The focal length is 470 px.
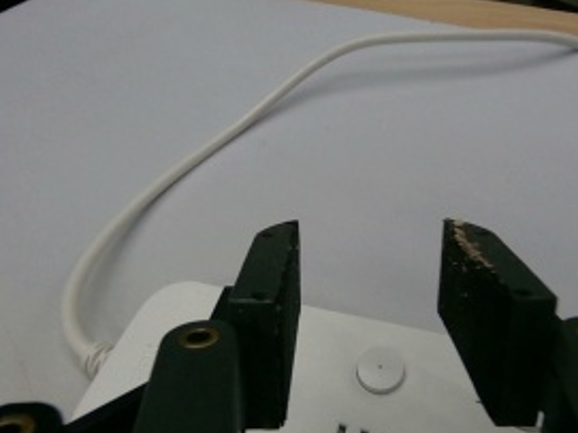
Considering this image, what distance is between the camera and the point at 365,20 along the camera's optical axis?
1.208 ft

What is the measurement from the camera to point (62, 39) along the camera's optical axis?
1.410 feet

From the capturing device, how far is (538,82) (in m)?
0.28

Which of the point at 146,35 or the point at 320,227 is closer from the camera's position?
the point at 320,227

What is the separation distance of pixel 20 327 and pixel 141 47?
25.8 cm

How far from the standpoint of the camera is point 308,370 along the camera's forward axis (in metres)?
0.14

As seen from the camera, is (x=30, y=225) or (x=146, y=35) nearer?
(x=30, y=225)

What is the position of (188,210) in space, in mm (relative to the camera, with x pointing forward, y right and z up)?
(246, -51, 3)

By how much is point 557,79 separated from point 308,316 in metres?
0.23

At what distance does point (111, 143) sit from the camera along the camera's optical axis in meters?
0.30

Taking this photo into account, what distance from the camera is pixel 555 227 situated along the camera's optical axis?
0.651ft

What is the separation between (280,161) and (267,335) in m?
0.20

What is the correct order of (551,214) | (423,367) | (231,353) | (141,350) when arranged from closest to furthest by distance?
(231,353) → (423,367) → (141,350) → (551,214)

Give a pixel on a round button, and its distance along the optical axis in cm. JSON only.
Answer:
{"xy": [380, 370], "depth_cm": 13.9}

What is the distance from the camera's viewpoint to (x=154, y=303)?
172 millimetres

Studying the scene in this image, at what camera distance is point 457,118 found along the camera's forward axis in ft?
0.86

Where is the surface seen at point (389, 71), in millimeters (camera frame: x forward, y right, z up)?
(309, 68, 98)

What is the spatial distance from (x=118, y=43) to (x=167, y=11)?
0.06 metres
